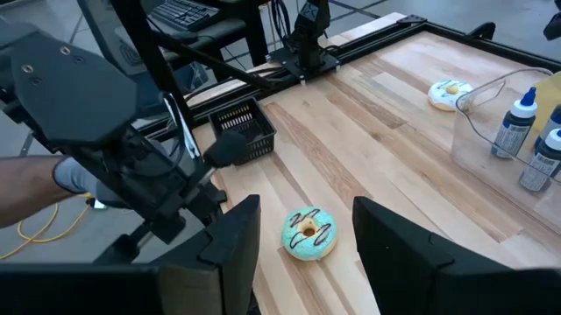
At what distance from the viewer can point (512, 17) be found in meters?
2.640

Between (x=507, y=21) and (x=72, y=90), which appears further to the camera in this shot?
(x=507, y=21)

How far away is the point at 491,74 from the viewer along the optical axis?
631mm

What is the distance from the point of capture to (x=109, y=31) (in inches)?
68.55

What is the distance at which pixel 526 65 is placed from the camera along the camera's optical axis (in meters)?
0.631

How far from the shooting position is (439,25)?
0.813 m

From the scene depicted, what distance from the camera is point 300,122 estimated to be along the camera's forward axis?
646mm

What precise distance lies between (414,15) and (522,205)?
705 millimetres

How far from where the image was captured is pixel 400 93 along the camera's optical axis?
0.649 metres

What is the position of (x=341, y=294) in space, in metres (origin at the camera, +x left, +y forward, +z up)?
(-0.078, 0.369, -0.176)

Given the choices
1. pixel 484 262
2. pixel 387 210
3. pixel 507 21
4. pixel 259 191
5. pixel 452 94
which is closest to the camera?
pixel 484 262

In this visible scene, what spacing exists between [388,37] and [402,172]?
1.682ft

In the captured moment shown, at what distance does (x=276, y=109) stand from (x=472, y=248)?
1.582 feet

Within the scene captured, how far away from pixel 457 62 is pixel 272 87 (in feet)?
1.505

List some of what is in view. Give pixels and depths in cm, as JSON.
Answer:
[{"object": "teal-iced doughnut", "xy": [308, 234], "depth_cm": 41.6}]

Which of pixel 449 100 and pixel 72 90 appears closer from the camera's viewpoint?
pixel 72 90

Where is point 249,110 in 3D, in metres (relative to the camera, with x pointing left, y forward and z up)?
(0.075, 0.666, 0.114)

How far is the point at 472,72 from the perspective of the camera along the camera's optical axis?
2.130ft
